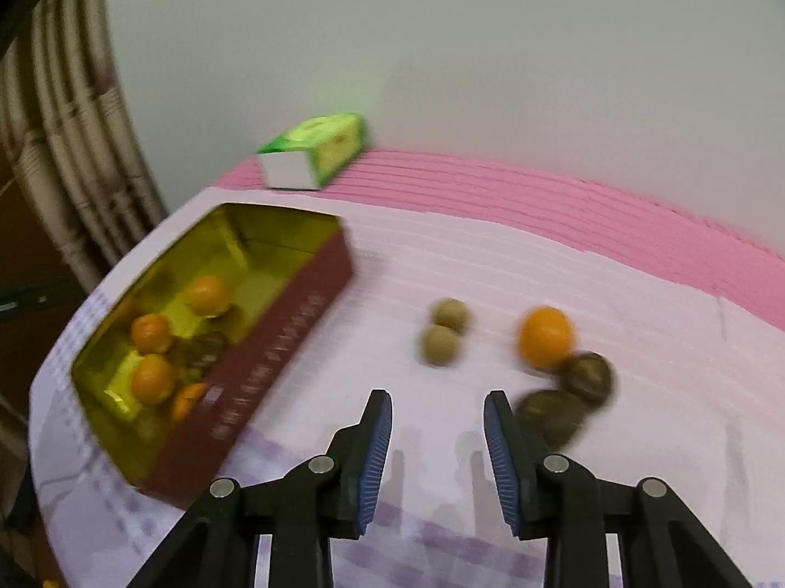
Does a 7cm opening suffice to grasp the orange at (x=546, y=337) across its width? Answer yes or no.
yes
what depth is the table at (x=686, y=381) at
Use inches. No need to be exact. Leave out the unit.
7
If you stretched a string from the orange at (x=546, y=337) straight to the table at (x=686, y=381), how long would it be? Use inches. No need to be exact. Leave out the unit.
5
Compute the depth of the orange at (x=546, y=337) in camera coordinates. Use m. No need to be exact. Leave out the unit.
0.19
